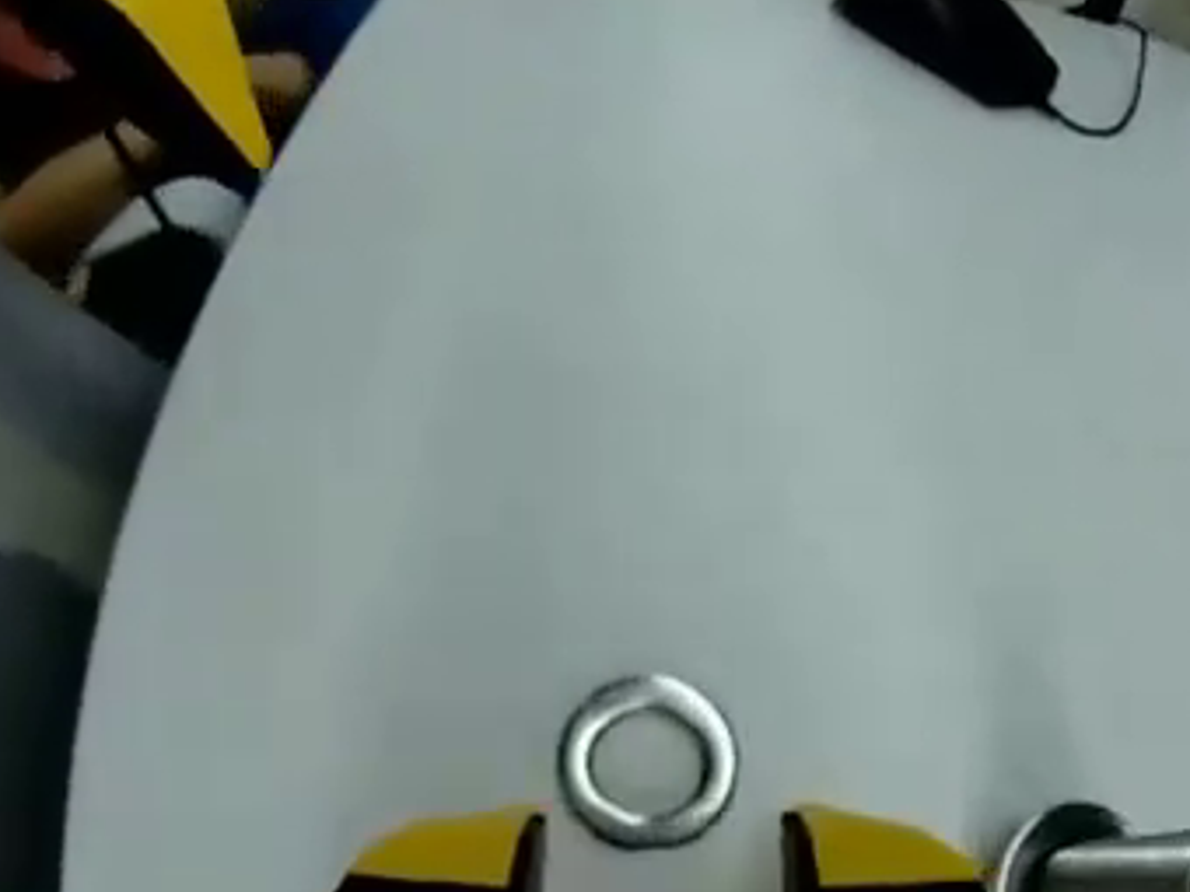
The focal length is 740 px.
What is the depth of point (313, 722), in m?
0.146
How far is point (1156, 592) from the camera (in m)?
0.151
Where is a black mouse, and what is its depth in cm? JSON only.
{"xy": [939, 19], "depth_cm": 23.9}
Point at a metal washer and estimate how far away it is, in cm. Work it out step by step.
Position in the image: (652, 694)
Edge pixels: (561, 762), (736, 762)
Size in the image = 736 - 561 = 175 px
True size: about 3.5 cm
Depth = focal length * true size / size in the image = 740 * 3.5 / 175 = 14.8 cm
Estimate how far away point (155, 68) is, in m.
0.080
